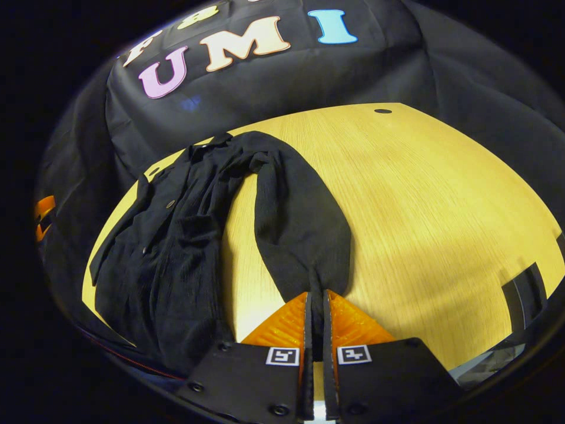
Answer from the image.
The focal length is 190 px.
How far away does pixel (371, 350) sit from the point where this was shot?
Roughly 5.3 cm from the viewpoint.
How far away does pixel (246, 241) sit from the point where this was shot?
Roughly 20.3 cm from the viewpoint.
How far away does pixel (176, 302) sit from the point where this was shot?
Roughly 15.6 cm from the viewpoint.
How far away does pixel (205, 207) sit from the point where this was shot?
Roughly 25.3 cm from the viewpoint.
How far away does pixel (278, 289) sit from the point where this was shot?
Roughly 14.8 cm from the viewpoint.
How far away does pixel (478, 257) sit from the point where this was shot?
Roughly 10.2 cm from the viewpoint.
